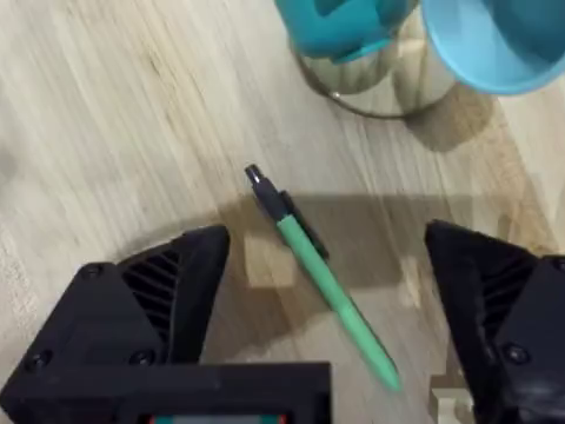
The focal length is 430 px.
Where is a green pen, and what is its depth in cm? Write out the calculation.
Location: (273, 201)
Edges: (250, 165), (399, 388)
Apparent span = √((399 − 250)² + (388 − 165)²) = 268 px
Real span ≈ 14.5 cm
Distance = focal length × real span ÷ apparent span = 430 × 14.5 ÷ 268 = 23.3 cm
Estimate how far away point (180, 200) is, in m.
0.231
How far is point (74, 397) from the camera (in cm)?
11.4
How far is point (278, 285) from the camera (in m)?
0.235
